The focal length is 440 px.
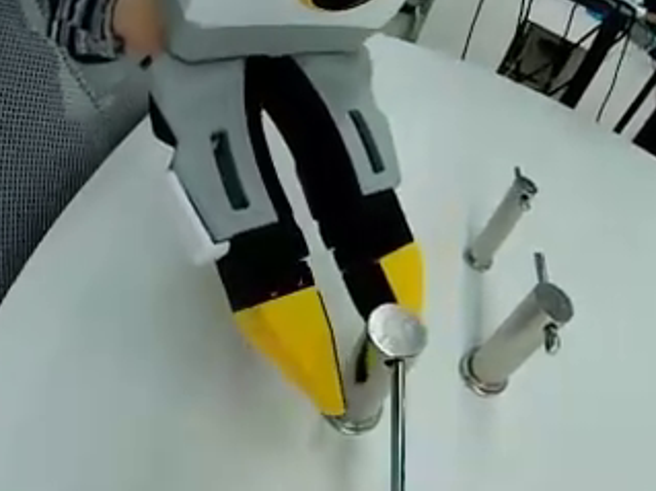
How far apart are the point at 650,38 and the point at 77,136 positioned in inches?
88.94

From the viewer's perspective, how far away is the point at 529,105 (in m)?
0.459

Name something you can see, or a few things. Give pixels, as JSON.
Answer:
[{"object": "cotter pin", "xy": [393, 438]}]

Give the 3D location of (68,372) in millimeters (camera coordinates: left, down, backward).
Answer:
(115, 49, -160)

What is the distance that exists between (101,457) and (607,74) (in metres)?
2.262

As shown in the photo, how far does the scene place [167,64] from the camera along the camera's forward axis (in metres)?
0.120

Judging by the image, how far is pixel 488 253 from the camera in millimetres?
238

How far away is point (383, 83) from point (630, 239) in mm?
269

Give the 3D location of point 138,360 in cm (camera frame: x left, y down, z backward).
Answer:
(8.3, 4.6, -17.1)

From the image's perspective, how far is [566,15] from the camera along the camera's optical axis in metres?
1.599

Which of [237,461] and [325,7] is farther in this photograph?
[237,461]

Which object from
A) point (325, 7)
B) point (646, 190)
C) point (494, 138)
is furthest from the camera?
point (646, 190)

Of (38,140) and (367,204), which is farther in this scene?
(38,140)

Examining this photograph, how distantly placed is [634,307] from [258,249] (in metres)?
0.281

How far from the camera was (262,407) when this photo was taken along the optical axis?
6.60 inches

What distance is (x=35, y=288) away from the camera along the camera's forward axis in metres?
0.184

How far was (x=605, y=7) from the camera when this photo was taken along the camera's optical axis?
46.9cm

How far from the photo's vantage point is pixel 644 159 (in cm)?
48.1
